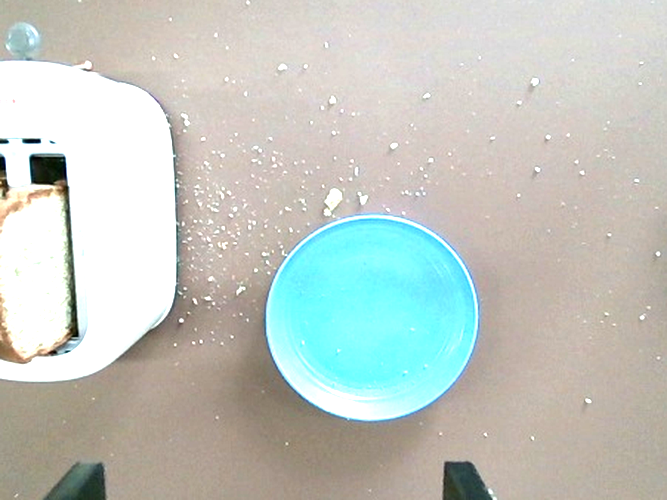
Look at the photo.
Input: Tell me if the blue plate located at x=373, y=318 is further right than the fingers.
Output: Yes.
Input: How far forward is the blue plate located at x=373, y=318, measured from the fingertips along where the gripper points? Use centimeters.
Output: About 38.9 cm.
